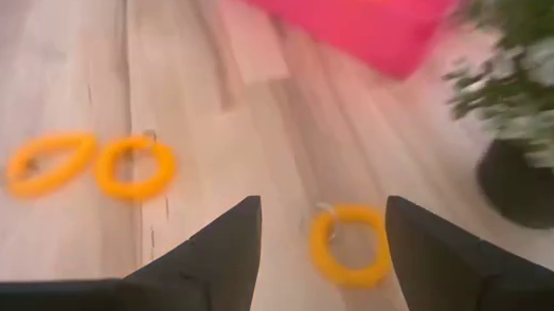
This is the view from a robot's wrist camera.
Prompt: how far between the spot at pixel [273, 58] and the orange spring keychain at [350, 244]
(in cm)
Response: 18.2 cm

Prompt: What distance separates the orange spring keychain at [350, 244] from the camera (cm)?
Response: 20.8 cm

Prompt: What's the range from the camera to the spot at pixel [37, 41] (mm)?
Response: 326 mm

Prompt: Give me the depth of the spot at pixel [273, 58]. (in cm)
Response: 31.1 cm

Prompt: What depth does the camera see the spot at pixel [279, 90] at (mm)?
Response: 288 mm

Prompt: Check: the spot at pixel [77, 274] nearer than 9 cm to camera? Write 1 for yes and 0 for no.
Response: 0

